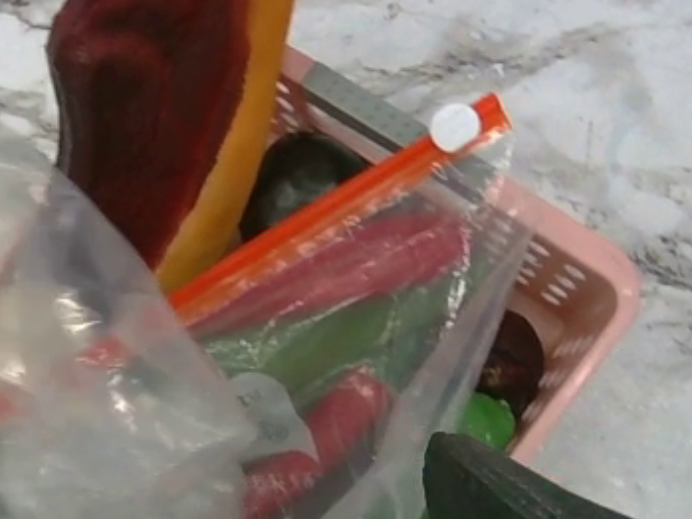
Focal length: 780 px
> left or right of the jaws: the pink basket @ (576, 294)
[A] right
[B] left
[A]
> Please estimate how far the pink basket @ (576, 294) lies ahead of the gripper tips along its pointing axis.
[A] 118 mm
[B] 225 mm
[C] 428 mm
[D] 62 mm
[A]
